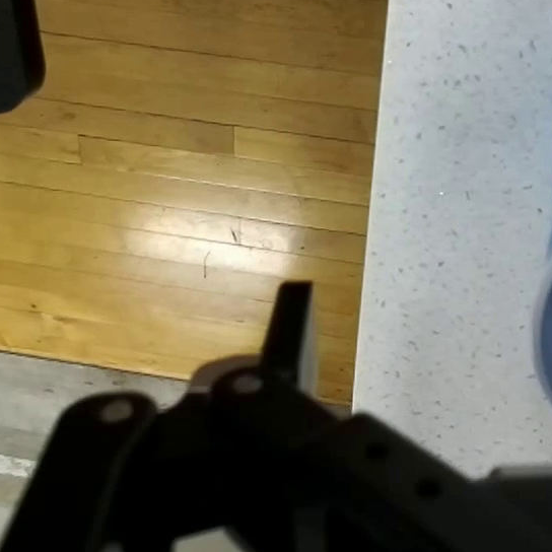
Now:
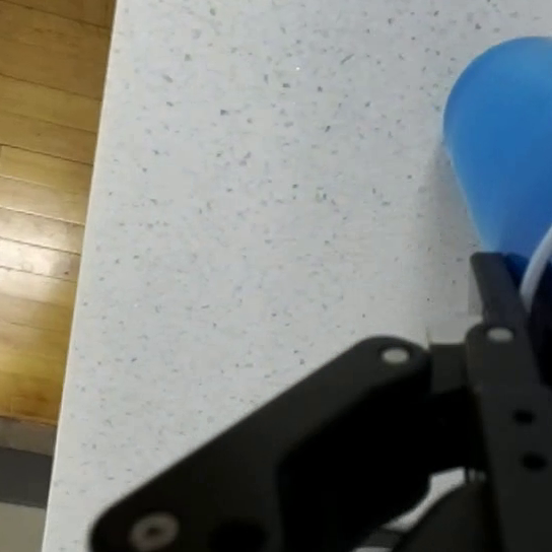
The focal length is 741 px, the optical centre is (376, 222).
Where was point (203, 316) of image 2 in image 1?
[524, 202]
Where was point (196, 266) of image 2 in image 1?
[515, 135]
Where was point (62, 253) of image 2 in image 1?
[297, 228]
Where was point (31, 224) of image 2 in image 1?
[267, 202]
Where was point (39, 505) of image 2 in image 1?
hidden
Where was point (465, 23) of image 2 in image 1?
out of view
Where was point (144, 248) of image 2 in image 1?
[450, 116]
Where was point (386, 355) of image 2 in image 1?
on the gripper
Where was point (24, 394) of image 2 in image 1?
hidden
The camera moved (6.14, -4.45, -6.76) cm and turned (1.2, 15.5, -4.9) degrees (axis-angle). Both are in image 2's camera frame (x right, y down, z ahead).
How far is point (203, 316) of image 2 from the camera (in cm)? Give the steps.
In image 1: (524, 202)
Lens distortion: small
Without the rotation = (524, 202) rotated by (-1.2, -15.5, 4.9) degrees = (322, 222)
Shift in x = 322 - 203 = 119 px
Pixels from centre = 322 - 376 = -54 px
Depth = (focal length * move right - pixels from centre * move ahead) / shift = (741 * 6.14 - (-54) * (-6.76)) / 119 = (4549.74 - 365.04) / 119 = 4184.7 / 119 = 35.2 cm
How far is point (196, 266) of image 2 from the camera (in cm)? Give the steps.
In image 1: (515, 135)
Lens distortion: small
Without the rotation = (515, 135) rotated by (-1.2, -15.5, 4.9) degrees = (319, 155)
Shift in x = 319 - 196 = 123 px
Pixels from centre = 319 - 376 = -57 px
Depth = (focal length * move right - pixels from centre * move ahead) / shift = (741 * 6.14 - (-57) * (-6.76)) / 123 = (4549.74 - 385.32) / 123 = 4164.42 / 123 = 33.9 cm
